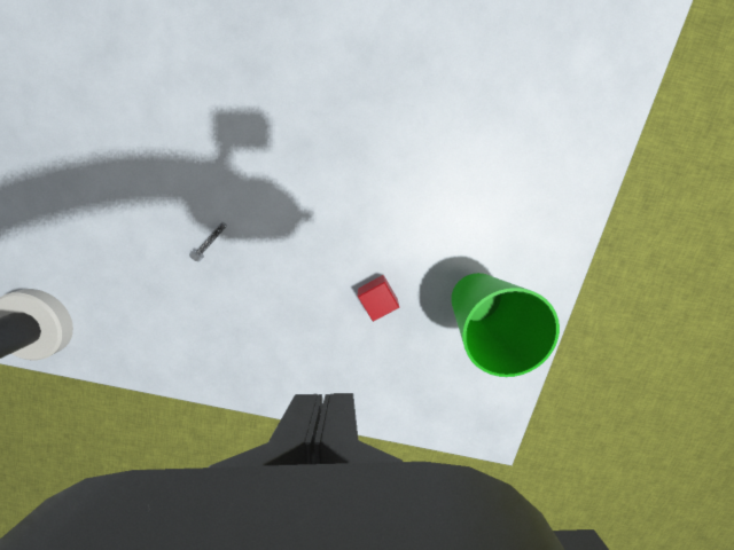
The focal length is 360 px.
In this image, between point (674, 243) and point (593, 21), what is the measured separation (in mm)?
1326

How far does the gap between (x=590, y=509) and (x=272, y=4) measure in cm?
215.7

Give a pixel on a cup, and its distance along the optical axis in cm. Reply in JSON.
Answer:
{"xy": [504, 324], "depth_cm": 41.5}

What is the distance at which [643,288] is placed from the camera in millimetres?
1366

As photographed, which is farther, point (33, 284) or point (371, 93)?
point (33, 284)

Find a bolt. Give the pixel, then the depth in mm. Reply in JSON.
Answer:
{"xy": [207, 243], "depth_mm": 419}

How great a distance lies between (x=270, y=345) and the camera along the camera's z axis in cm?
46.2

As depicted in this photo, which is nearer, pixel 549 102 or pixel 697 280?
pixel 549 102

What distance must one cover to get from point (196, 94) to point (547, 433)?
5.682 feet

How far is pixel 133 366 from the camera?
471 millimetres

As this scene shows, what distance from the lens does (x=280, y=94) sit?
1.275 feet

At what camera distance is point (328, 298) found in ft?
1.462

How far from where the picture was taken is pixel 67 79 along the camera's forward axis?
1.270 feet

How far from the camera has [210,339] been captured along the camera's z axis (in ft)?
1.512

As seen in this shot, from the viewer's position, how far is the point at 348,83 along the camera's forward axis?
0.385 metres

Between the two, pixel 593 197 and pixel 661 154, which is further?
pixel 661 154

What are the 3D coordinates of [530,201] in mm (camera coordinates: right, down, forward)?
(190, -86, 414)

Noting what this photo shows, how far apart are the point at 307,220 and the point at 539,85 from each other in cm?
29.5

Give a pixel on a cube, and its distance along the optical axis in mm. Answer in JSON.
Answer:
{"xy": [377, 298], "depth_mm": 407}

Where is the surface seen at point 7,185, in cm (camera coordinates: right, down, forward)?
(-42.0, -10.5, 41.5)
